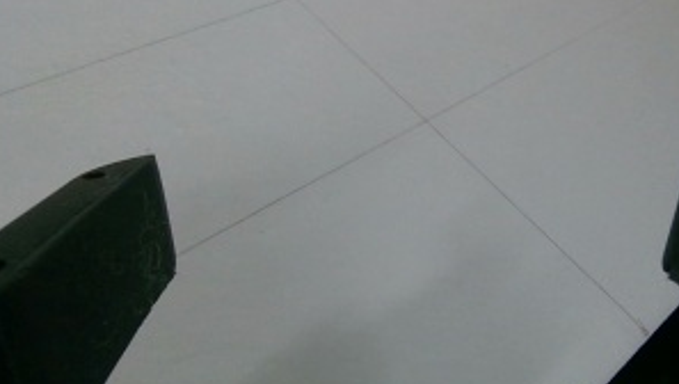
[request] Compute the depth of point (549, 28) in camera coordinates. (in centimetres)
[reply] approximately 23.6 centimetres
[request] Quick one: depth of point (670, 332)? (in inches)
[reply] approximately 5.9 inches
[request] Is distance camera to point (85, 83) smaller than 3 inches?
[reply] no
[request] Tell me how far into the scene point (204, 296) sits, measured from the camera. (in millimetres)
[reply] approximately 149 millimetres
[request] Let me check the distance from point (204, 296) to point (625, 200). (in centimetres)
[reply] approximately 15.3 centimetres
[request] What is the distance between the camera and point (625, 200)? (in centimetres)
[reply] approximately 17.9 centimetres
